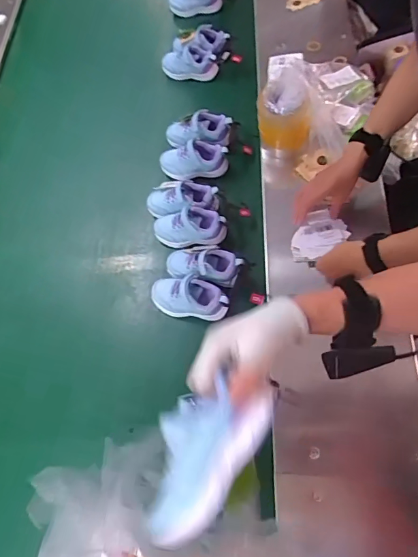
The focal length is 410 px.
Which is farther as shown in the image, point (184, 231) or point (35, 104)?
point (35, 104)

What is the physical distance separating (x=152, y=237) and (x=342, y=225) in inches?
15.47

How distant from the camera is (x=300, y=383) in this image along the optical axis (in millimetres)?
849

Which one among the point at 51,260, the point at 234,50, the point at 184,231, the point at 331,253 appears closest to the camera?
the point at 331,253

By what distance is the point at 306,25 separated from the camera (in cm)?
138.2

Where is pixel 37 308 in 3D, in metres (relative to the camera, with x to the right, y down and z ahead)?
(-0.367, 0.064, 0.882)

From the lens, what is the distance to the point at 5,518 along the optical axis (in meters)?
0.775

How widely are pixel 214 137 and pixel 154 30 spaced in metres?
0.443

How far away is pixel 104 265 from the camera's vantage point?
0.900m

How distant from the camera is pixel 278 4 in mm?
1263

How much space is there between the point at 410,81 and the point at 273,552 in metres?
0.858

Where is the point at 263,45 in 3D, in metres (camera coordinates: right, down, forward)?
(0.199, -0.845, 1.494)

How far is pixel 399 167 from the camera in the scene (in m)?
0.919

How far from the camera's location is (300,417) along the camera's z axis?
997 millimetres

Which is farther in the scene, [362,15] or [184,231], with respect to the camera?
[362,15]

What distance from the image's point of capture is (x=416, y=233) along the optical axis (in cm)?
53.9

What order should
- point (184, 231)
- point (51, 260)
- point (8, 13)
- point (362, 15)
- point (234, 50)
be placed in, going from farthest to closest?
point (8, 13)
point (362, 15)
point (234, 50)
point (51, 260)
point (184, 231)

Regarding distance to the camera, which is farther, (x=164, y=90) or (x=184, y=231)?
(x=164, y=90)

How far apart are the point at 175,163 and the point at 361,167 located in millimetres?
409

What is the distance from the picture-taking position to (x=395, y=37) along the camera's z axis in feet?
3.379

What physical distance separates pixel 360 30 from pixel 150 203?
0.869 meters

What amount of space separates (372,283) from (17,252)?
0.809 meters

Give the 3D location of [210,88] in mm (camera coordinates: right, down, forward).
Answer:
(4, -496, 1070)
